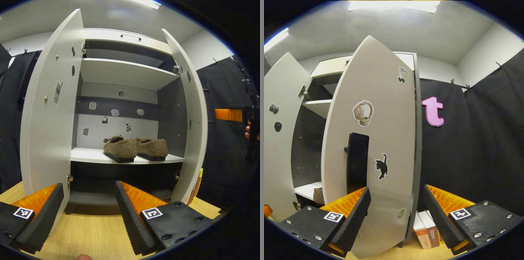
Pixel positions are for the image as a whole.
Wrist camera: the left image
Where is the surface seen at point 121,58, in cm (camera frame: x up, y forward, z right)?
(55.2, 66.6, -1.0)

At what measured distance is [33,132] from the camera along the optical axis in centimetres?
11.8

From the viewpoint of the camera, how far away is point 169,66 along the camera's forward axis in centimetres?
61.7

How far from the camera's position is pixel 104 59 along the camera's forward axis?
45.8 centimetres

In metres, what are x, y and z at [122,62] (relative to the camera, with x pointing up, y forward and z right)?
(0.370, 0.480, -0.009)

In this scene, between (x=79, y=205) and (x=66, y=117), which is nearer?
(x=66, y=117)

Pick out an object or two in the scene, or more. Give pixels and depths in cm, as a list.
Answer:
- cabinet [124, 74]: 59.2 cm

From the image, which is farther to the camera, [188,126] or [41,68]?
[188,126]

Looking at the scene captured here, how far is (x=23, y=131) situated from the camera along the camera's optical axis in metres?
0.10

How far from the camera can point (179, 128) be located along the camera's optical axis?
58.1cm

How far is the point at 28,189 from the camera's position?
0.10 metres

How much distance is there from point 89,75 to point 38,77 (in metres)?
0.56

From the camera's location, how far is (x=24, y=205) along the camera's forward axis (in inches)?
1.94

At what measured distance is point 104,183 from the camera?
1.878 feet

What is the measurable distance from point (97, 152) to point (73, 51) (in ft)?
1.64

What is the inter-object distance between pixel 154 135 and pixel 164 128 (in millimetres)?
106

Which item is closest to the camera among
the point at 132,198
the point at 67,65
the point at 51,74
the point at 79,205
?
the point at 132,198

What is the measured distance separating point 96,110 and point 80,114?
0.10m
